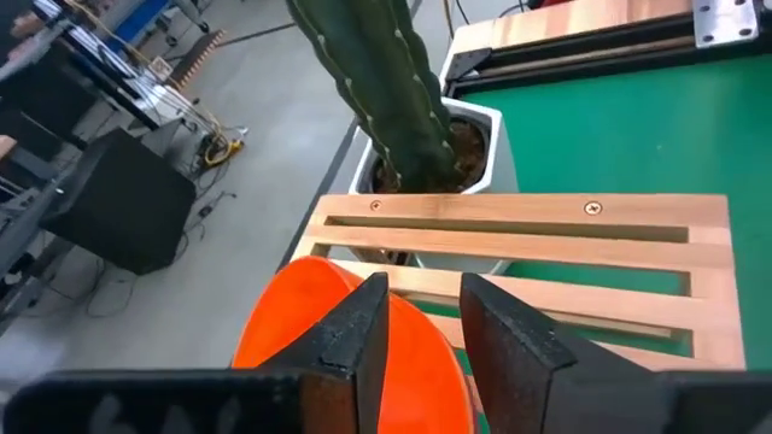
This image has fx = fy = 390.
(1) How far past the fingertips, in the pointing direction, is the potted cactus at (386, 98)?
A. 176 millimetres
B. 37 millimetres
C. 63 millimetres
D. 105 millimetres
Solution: A
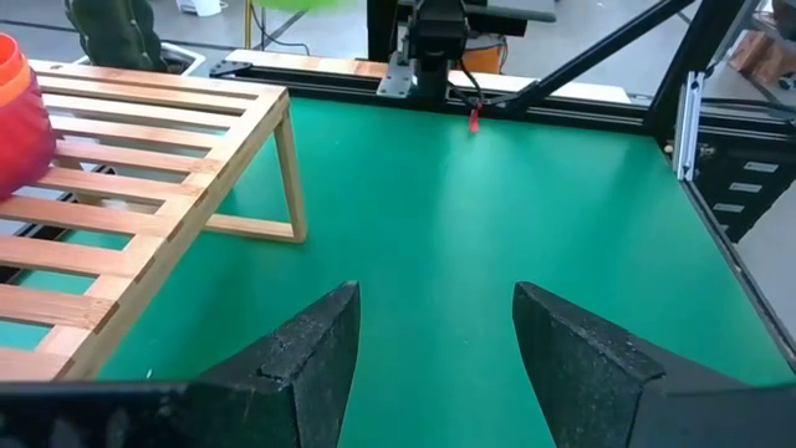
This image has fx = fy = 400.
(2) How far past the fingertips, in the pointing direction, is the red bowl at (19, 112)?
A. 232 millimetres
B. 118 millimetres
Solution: B
